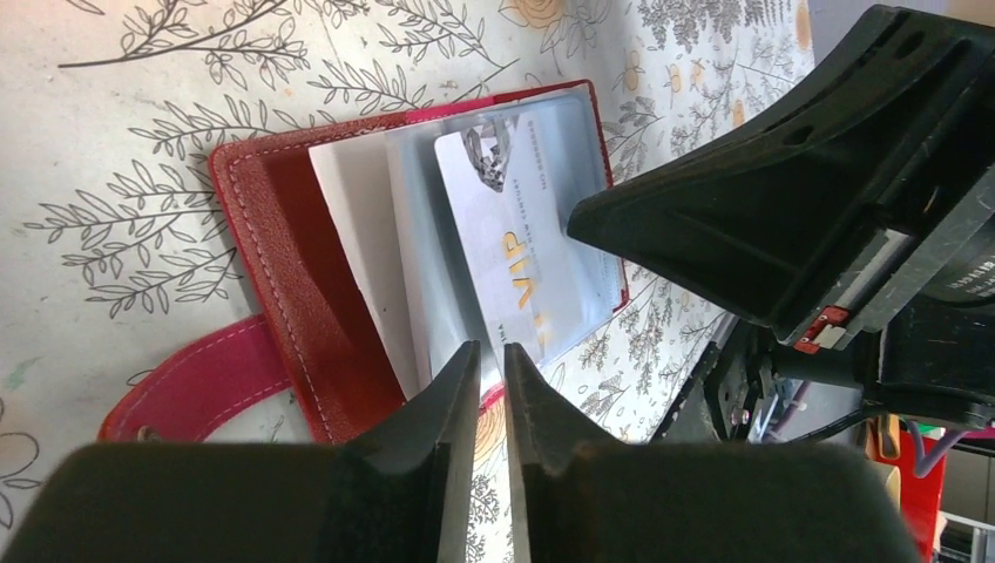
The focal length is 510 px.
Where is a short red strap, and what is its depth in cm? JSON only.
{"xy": [222, 374], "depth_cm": 12.2}
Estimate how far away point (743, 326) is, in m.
0.347
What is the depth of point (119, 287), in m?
0.108
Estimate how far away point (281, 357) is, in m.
0.132
